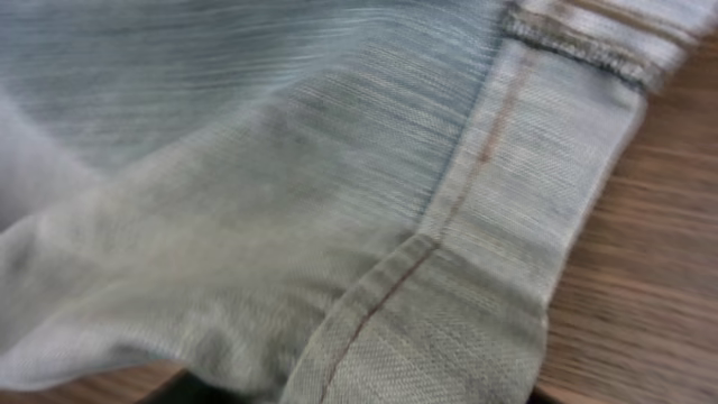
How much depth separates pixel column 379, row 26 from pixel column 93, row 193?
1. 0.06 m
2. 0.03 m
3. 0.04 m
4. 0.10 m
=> 3
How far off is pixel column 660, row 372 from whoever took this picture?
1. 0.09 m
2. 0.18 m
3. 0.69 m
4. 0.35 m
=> 1
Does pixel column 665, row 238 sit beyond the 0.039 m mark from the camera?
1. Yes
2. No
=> 1
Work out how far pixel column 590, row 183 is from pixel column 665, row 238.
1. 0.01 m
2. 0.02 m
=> 2
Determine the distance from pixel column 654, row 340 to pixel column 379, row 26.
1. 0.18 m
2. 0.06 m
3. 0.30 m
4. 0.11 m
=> 4
